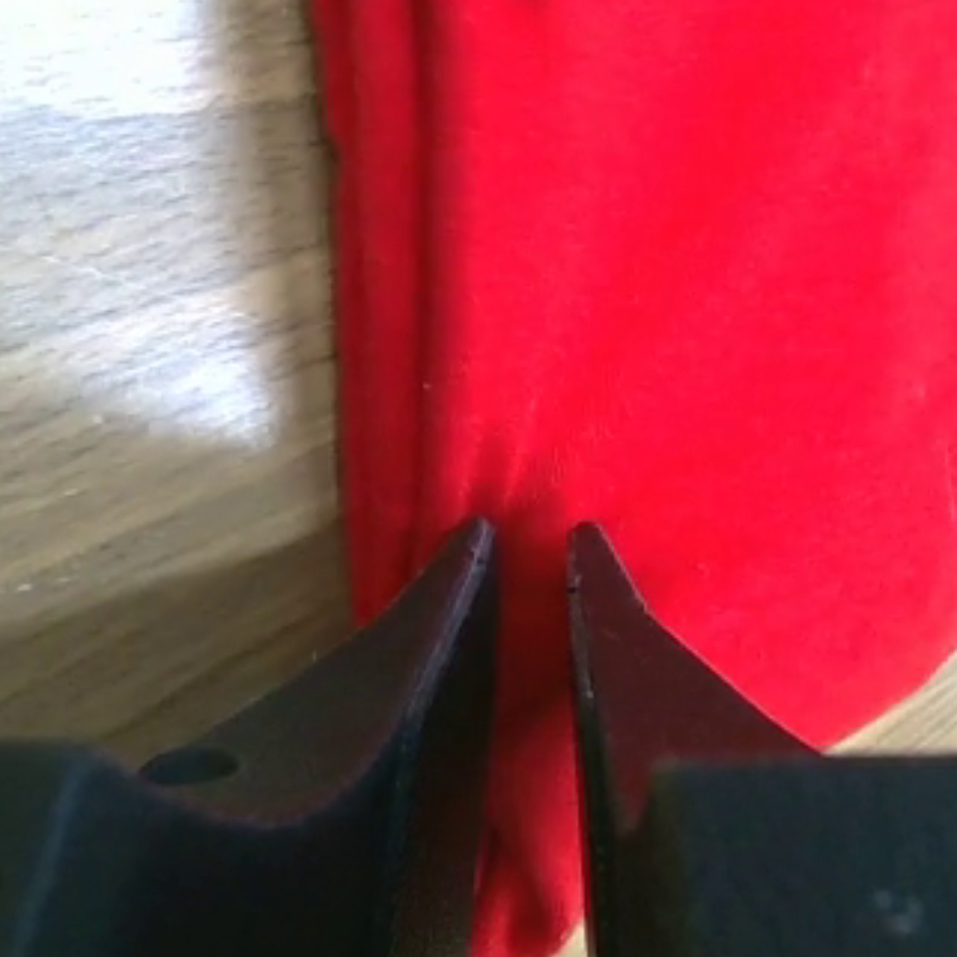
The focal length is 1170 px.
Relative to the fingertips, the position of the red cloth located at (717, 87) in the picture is higher.
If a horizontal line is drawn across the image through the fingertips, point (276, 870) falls below it.
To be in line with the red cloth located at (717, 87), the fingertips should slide 27 millimetres to the right.
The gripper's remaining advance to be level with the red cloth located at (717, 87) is 62 millimetres.
